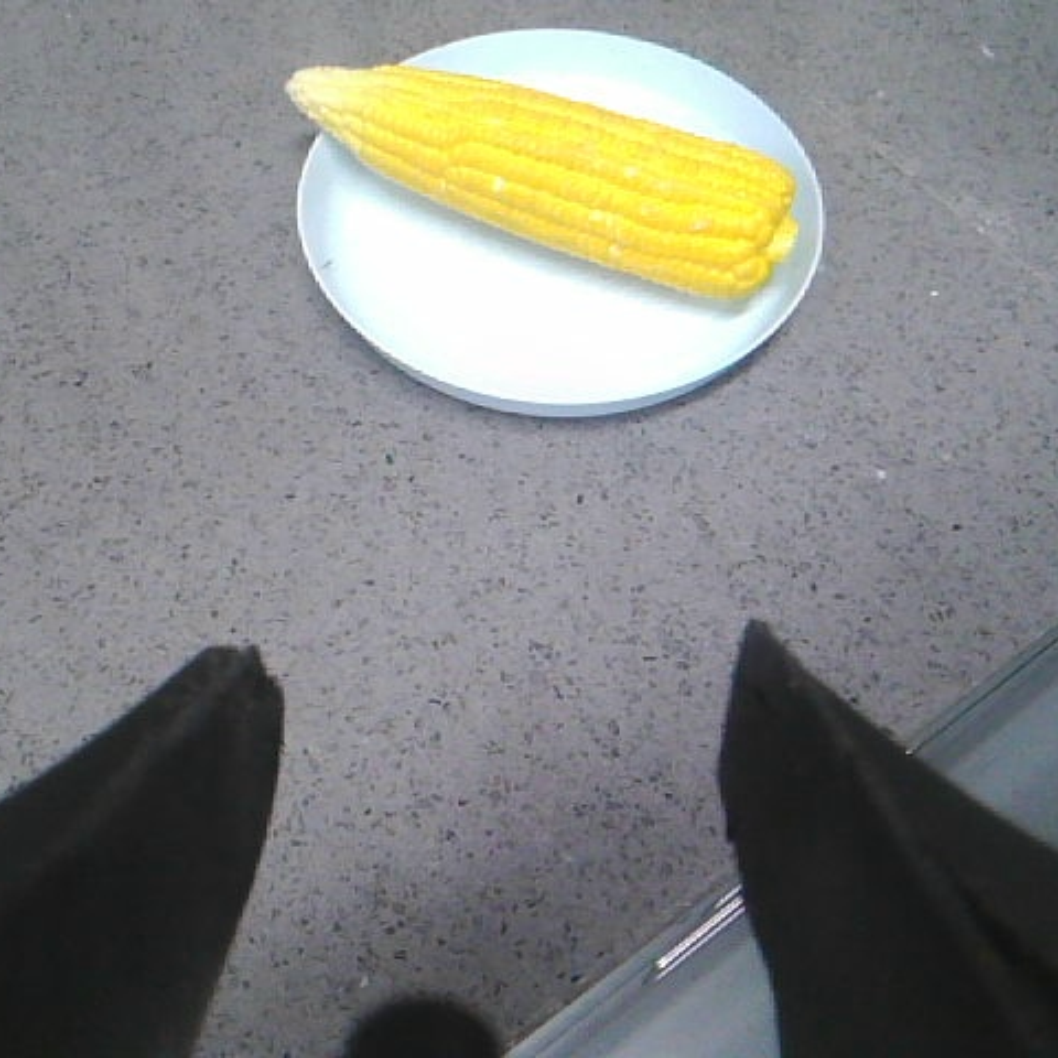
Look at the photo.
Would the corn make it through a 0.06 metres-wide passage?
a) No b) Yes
b

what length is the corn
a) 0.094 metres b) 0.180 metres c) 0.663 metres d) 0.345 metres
b

